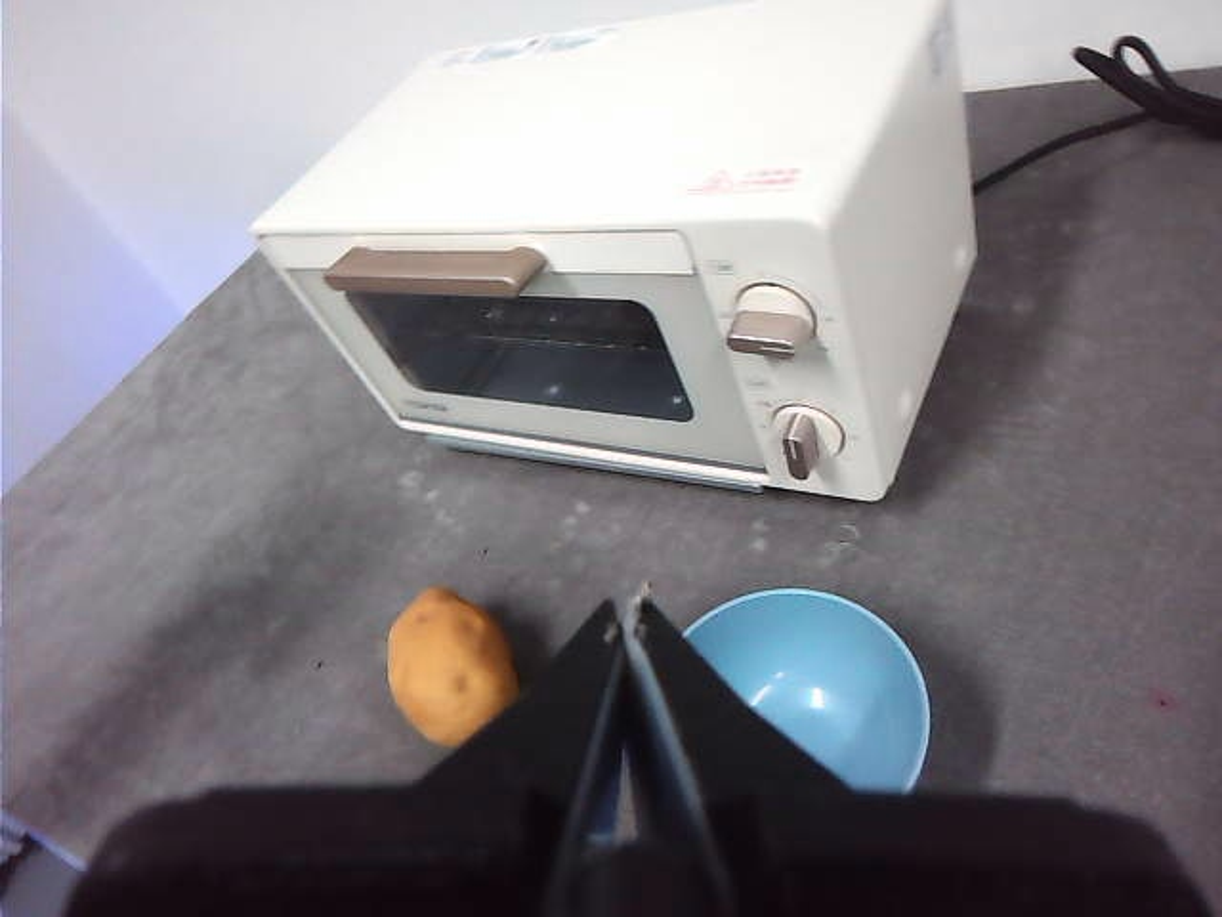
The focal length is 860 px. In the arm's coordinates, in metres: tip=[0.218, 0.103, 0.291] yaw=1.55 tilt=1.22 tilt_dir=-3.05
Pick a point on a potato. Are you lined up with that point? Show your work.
Potato: at (451, 663)
Spot straight below the gripper: below the image
Offset right in the image ≈ -0.158 m
Offset up in the image ≈ 0.168 m
Image right, in the arm's axes = (cos(yaw), sin(yaw)) = (cos(1.55), sin(1.55)) = (0.021, 1.000)
Image up, in the arm's axes = (-sin(yaw), cos(yaw)) = (-1.000, 0.021)
Move = offset right * image right + offset up * image up = -0.158 * (0.021, 1.000) + 0.168 * (-1.000, 0.021) = (-0.171, -0.154) m
New position = tip + move = (0.218, 0.103) + (-0.171, -0.154) = (0.047, -0.051) m
Distance to move = sqrt((-0.171)^2 + (-0.154)^2) = 0.230 m
Lined up (within 0.02 m)? 0.230 >= 0.02, so no
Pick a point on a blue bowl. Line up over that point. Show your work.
Blue bowl: at (818, 682)
Spot straight below the gripper: below the image
Offset right in the image ≈ 0.019 m
Offset up in the image ≈ 0.149 m
Image right, in the arm's axes = (cos(yaw), sin(yaw)) = (cos(1.55), sin(1.55)) = (0.021, 1.000)
Image up, in the arm's axes = (-sin(yaw), cos(yaw)) = (-1.000, 0.021)
Move = offset right * image right + offset up * image up = 0.019 * (0.021, 1.000) + 0.149 * (-1.000, 0.021) = (-0.149, 0.022) m
New position = tip + move = (0.218, 0.103) + (-0.149, 0.022) = (0.069, 0.125) m
Distance to move = sqrt((-0.149)^2 + 0.022^2) = 0.151 m
Lined up to begin with (within 0.02 m)? 0.151 >= 0.02, so no
